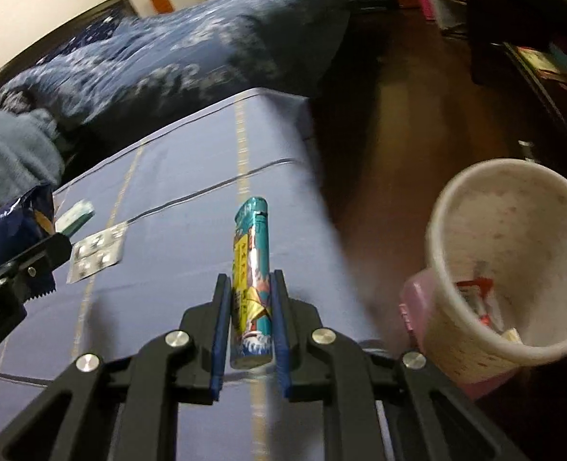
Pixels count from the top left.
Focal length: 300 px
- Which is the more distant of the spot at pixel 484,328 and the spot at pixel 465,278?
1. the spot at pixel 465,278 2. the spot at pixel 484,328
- 1. the spot at pixel 465,278
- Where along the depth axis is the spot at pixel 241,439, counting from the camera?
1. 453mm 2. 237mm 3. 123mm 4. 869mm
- 3. 123mm
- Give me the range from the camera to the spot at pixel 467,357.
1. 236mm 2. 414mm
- 1. 236mm
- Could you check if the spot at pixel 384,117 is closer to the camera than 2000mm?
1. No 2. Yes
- 2. Yes
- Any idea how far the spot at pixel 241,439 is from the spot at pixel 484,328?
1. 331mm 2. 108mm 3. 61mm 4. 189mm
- 4. 189mm
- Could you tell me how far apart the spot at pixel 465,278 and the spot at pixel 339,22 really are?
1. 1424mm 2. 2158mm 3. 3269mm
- 1. 1424mm
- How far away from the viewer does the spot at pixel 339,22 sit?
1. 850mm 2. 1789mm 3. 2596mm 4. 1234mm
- 4. 1234mm
